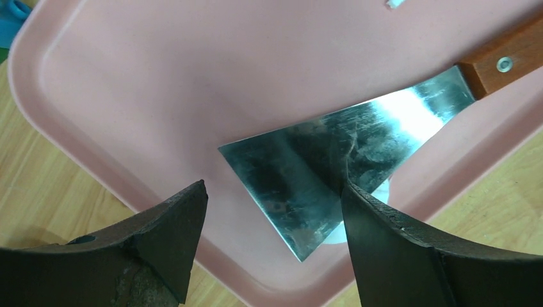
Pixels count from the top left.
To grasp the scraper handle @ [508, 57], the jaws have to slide right.
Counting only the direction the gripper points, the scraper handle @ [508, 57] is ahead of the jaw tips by 3.5 centimetres.
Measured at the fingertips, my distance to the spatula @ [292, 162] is 1.7 centimetres.
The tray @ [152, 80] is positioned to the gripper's left.
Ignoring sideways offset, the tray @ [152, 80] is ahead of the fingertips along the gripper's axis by 4.6 centimetres.
